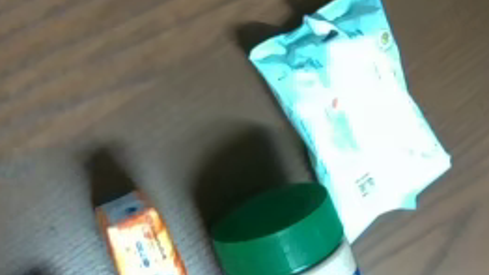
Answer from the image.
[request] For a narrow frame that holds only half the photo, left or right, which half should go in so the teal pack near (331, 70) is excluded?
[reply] Left
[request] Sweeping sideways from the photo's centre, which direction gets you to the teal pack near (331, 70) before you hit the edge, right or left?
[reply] Right
